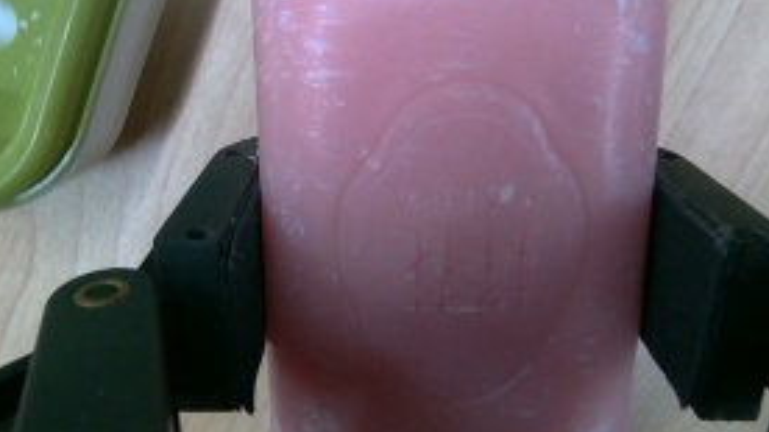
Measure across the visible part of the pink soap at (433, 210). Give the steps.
True span ~ 4.5 cm
Edge pixels: (263, 210), (647, 210)
Apparent span = 647 - 263 = 384 px
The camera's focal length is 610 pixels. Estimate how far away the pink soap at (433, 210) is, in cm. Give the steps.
Distance from the camera = focal length * true span / apparent span = 610 * 4.5 / 384 = 7.1 cm
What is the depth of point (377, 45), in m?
0.06
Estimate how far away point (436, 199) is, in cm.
6.6
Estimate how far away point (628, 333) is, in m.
0.07
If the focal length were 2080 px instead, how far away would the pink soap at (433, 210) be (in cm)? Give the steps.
Distance from the camera = focal length * true span / apparent span = 2080 * 4.5 / 384 = 24.4 cm
